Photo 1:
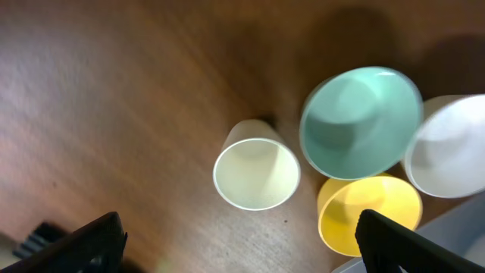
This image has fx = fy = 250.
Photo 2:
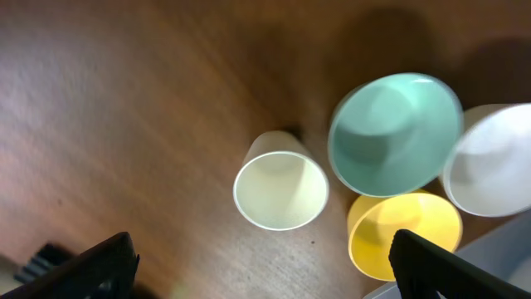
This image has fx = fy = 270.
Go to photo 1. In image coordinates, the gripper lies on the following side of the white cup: left.
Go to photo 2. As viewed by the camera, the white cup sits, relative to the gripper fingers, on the right.
